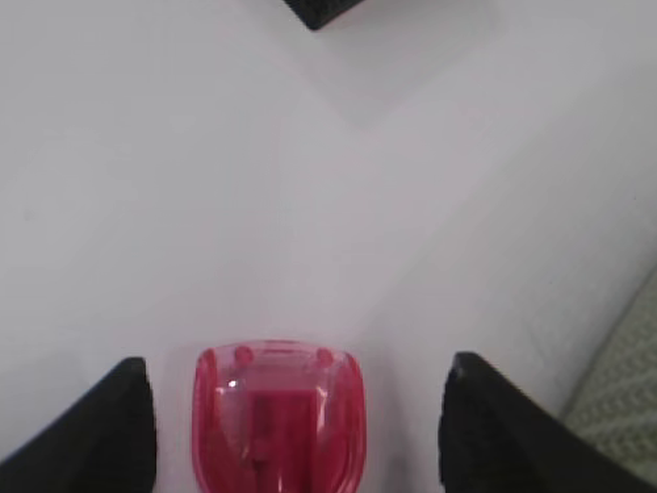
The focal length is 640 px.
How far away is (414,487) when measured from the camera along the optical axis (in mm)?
157

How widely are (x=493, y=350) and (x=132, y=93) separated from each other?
0.119m

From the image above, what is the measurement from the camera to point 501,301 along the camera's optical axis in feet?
0.595

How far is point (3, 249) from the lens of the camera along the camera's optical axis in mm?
148

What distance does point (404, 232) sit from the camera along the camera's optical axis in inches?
7.10

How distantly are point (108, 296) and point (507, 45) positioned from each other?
15.1cm

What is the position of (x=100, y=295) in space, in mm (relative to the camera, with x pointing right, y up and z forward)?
(-54, -11, 150)

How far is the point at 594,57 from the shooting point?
0.737 ft

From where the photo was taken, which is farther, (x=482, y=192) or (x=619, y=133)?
(x=619, y=133)

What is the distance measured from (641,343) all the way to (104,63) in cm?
15.4

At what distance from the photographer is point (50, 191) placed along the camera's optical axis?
0.155 meters

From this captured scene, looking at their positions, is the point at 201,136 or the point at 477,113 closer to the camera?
the point at 201,136

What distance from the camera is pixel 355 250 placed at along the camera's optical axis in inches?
6.84

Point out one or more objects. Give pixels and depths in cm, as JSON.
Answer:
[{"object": "red pencil sharpener", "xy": [276, 438], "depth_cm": 13.6}]

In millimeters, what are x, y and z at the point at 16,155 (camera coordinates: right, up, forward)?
(-76, 22, 156)

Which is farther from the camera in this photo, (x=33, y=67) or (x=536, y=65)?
(x=536, y=65)

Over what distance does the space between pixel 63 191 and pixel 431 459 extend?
112 millimetres

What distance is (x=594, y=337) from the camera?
186 mm
